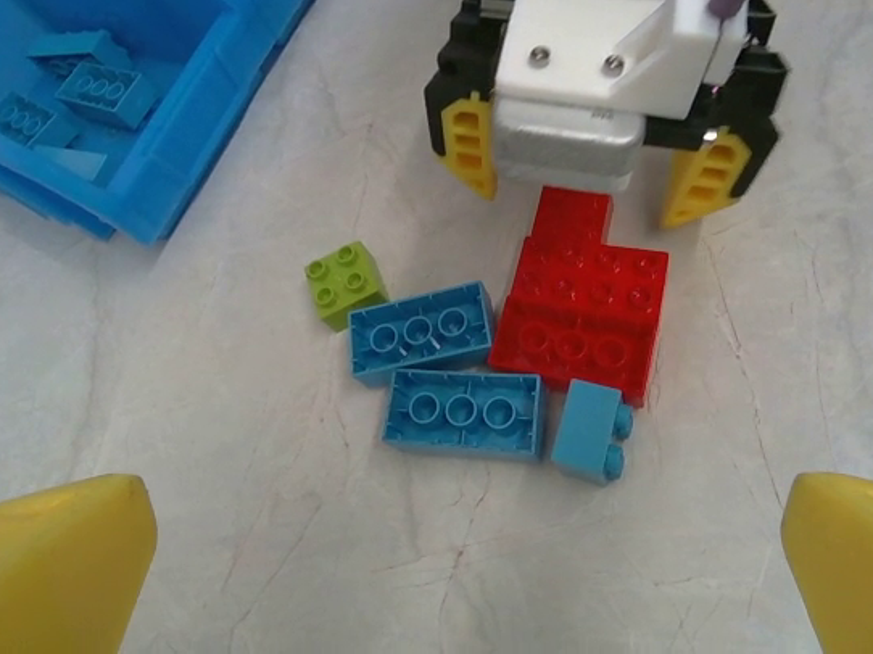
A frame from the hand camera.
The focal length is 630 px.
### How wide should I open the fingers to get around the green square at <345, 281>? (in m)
0.033m

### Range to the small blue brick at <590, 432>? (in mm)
230mm

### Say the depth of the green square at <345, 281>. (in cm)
29.8cm

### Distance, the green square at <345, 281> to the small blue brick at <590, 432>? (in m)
0.134m

